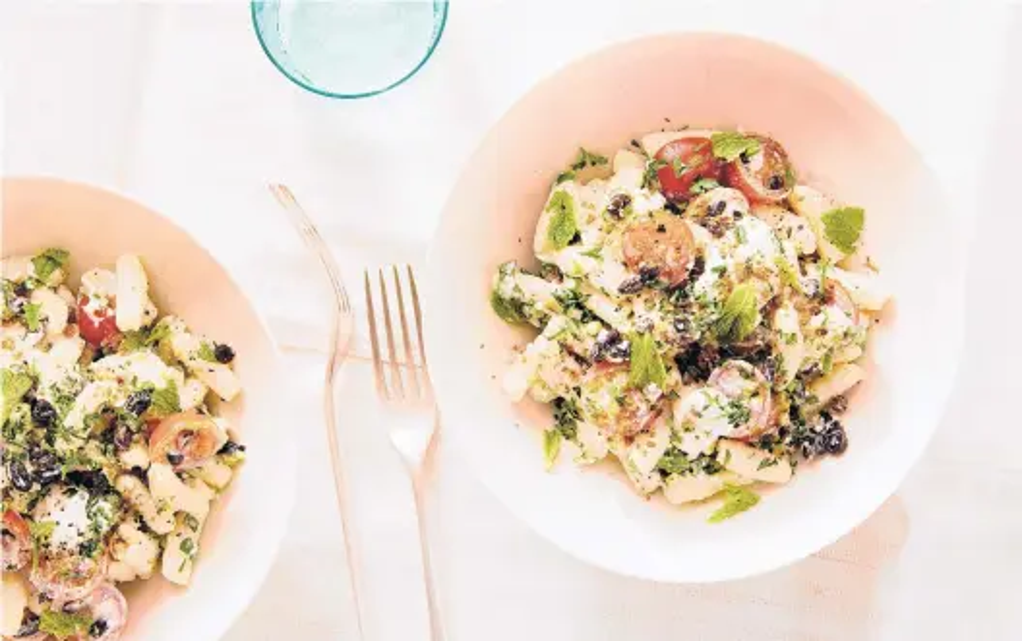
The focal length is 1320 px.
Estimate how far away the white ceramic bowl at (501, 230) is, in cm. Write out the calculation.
Opposite edges: (692, 34), (692, 583)
Actual span ~ 20.5 cm
Apparent span = 583 - 34 = 549 px
Depth = focal length * actual span / apparent span = 1320 * 20.5 / 549 = 49.3 cm
